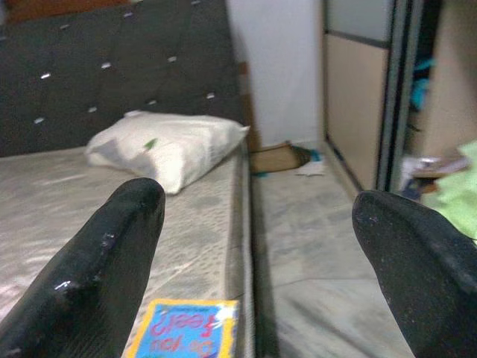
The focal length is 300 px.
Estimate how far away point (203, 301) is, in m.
0.541
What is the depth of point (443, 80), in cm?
90.2
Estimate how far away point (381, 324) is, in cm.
87.8
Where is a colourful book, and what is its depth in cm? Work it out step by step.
Position in the image: (187, 328)
Edge pixels: (139, 328), (236, 328)
Apparent size = 236 - 139 = 97 px
Actual size ≈ 16.3 cm
Depth = focal length · actual size / apparent size = 300 · 16.3 / 97 = 50.4 cm
